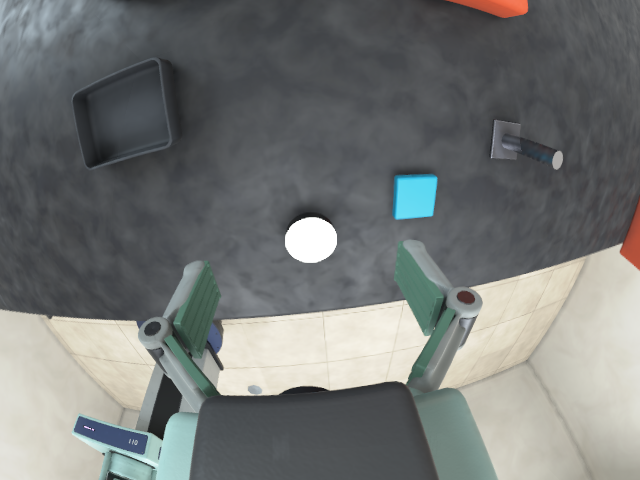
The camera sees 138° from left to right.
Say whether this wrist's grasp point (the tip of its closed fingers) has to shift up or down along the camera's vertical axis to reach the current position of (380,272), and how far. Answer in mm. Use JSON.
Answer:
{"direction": "down", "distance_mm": 27}

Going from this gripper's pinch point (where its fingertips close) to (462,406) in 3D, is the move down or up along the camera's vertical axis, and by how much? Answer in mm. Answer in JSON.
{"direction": "down", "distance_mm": 21}

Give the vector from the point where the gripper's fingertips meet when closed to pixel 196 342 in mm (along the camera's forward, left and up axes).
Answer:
(-37, 45, -28)

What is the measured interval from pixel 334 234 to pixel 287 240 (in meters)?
0.052

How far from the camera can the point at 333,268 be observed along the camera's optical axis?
0.330m

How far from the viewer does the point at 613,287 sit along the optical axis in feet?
3.851

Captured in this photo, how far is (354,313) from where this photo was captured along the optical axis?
139.8 centimetres

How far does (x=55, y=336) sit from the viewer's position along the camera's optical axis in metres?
1.373

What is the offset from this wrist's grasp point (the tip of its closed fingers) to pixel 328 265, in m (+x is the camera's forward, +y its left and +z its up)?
(0.192, -0.018, -0.016)

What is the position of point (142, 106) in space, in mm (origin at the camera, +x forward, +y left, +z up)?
(205, 181, 136)

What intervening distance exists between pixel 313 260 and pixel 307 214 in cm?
5.5

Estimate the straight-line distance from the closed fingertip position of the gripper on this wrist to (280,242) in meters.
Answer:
0.174

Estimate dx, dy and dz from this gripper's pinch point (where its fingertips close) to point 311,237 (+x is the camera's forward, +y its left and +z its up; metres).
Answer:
(0.153, 0.002, 0.018)

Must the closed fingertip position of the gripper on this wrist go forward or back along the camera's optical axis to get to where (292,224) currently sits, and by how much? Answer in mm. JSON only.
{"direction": "forward", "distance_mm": 146}

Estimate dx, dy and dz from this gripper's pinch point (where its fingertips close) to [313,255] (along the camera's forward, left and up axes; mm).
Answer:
(164, 0, -2)

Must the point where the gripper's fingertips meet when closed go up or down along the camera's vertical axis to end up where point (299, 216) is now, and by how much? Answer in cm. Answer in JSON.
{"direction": "up", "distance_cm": 4.1}

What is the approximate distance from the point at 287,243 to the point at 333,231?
52 millimetres

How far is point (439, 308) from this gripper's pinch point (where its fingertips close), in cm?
6.9

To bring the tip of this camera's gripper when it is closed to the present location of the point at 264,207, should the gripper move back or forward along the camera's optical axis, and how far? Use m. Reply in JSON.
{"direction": "forward", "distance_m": 0.146}

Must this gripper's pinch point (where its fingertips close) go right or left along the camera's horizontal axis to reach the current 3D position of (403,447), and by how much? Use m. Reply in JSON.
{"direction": "right", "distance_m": 0.018}
